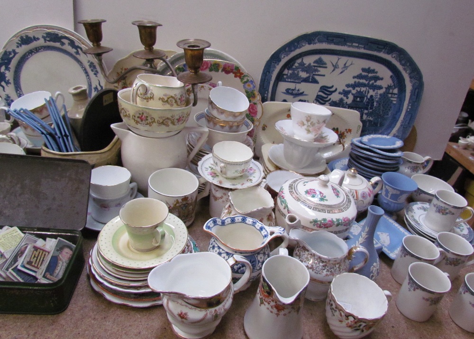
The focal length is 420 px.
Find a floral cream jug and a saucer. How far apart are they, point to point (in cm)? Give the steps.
Floral cream jug: pixel (243, 242), depth ≈ 73.7 cm
Saucer: pixel (135, 258), depth ≈ 67.6 cm
Difference across the image ≈ 17.6 cm
Depth difference = 73.7 - 67.6 = 6.1 cm
Total distance = sqrt(difference across the image^2 + depth difference^2) = sqrt(17.6^2 + 6.1^2) = 18.6 cm
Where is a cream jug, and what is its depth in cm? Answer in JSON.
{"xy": [155, 151], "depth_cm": 82.4}
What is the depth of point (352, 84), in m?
1.020
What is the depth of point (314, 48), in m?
0.982
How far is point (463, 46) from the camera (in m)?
0.983
